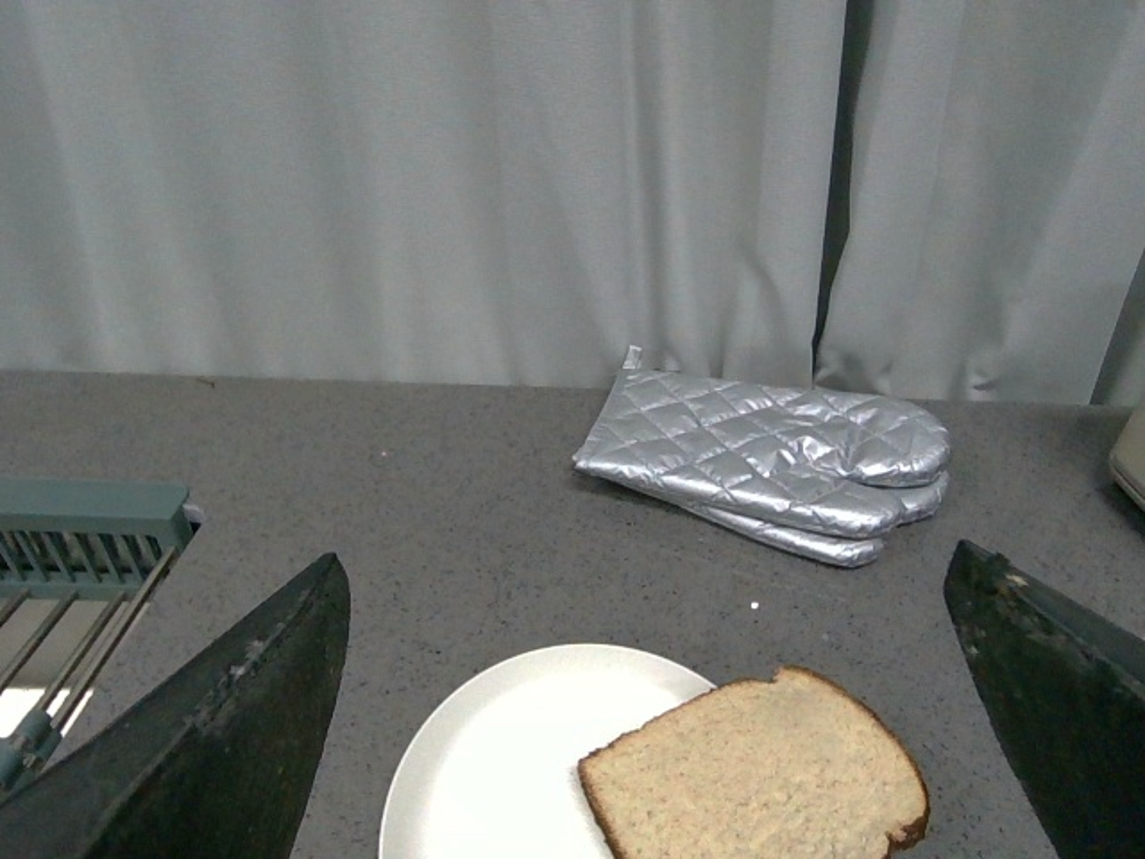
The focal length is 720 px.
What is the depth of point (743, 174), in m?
0.55
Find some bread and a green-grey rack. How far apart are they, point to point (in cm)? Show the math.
Bread: pixel (752, 779), depth ≈ 32.1 cm
Green-grey rack: pixel (81, 546), depth ≈ 48.9 cm
Offset in the image plane ≈ 42.8 cm
Depth offset = 48.9 − 32.1 = 16.8 cm
Distance = √(offset in the image plane² + depth offset²) = √(42.8² + 16.8²) = 46.0 cm
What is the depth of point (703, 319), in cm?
61.7
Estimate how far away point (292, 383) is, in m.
0.65
